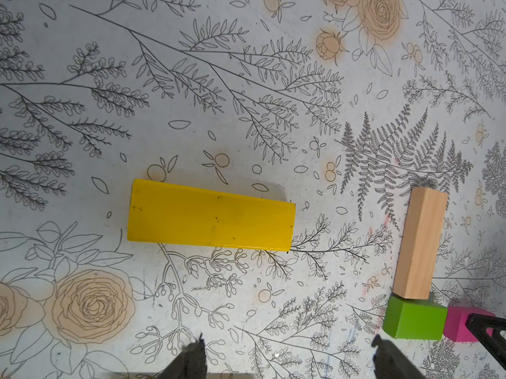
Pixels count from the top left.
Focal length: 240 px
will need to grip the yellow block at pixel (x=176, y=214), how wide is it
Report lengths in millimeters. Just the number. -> 28
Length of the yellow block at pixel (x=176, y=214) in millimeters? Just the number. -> 88
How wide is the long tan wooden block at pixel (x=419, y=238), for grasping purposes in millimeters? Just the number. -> 31
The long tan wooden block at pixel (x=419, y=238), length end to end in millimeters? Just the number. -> 87
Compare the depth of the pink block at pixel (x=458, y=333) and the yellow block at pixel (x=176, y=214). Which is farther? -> pink block
